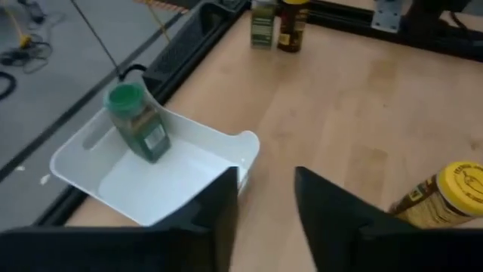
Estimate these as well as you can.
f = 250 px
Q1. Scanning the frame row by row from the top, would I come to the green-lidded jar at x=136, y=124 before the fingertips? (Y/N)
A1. Y.

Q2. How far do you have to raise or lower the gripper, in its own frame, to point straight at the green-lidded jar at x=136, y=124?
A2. Down 2.4 centimeters.

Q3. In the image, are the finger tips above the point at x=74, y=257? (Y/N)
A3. Y.

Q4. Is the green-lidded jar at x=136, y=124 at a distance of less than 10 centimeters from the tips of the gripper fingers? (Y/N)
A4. N.

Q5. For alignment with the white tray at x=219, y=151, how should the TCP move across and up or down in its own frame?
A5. Left 4.5 centimeters, then down 7.8 centimeters.

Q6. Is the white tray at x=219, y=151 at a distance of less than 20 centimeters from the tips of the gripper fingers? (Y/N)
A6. N.

